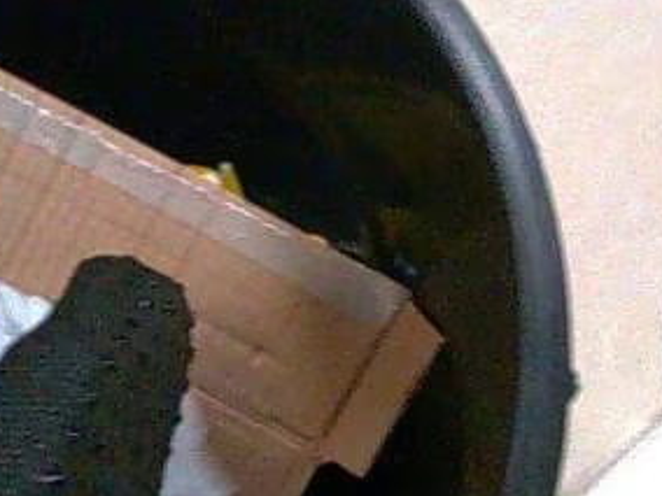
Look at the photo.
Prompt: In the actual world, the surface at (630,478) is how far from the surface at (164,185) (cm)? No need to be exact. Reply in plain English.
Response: Looks like 27 centimeters.

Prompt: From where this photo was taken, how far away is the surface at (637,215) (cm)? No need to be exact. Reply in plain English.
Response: The surface at (637,215) sits about 50 centimeters away.

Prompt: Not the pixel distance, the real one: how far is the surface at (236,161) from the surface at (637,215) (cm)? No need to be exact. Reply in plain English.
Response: Looks like 29 centimeters.

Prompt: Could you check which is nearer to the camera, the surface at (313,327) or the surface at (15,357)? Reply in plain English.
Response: The closer one is the surface at (15,357).

